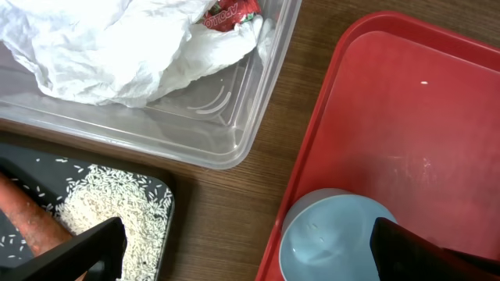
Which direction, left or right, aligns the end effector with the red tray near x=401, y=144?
Right.
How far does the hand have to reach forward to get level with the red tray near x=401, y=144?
17.0 cm.
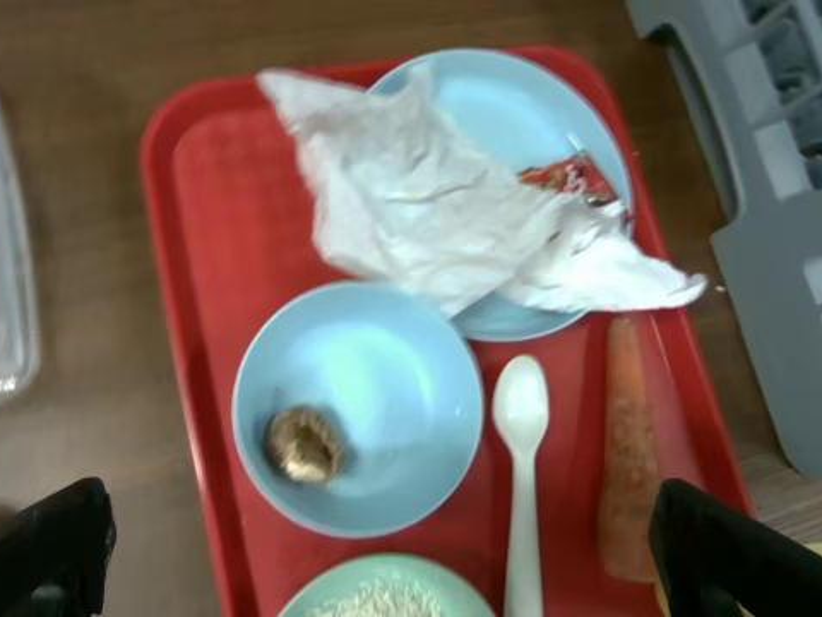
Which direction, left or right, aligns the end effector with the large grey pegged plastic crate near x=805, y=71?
Right.
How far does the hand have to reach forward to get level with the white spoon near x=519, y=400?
19.1 cm.
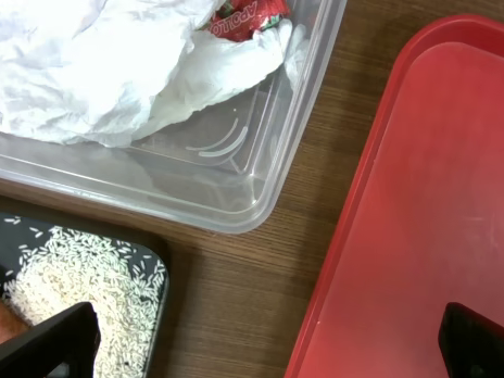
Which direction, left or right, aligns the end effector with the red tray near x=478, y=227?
Right.
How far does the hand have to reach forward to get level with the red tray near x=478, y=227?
16.4 cm.
